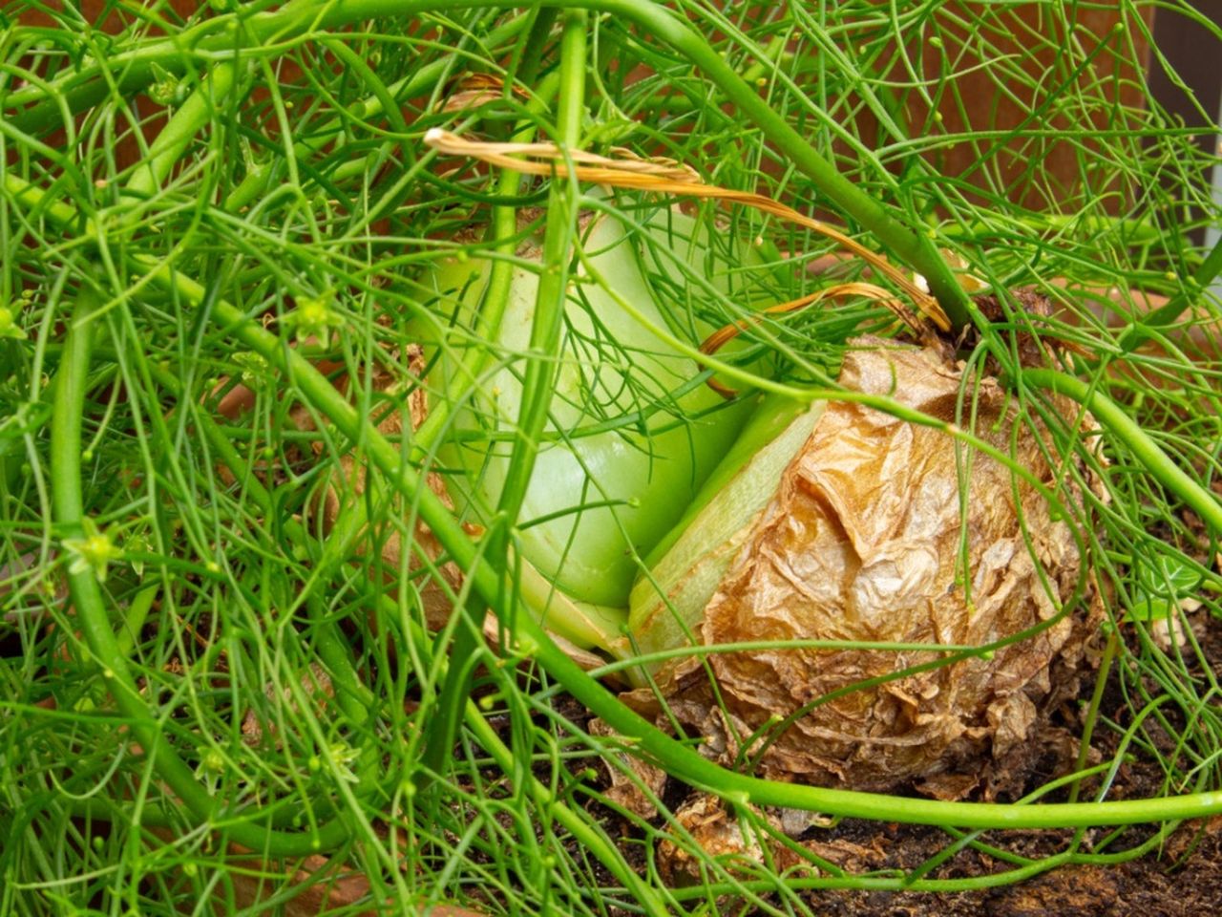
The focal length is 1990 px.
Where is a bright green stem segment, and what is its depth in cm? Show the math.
Location: (535, 390)
Endpoints: (431, 799), (583, 11)
Size in the image = √((583 − 431)² + (799 − 11)²) = 803 px
Physical size ≈ 17.0 cm
Distance from the camera = focal length × physical size ÷ size in the image = 1990 × 17.0 ÷ 803 = 42.1 cm
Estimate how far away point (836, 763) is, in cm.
55.2
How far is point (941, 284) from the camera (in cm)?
54.9
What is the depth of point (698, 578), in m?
0.547
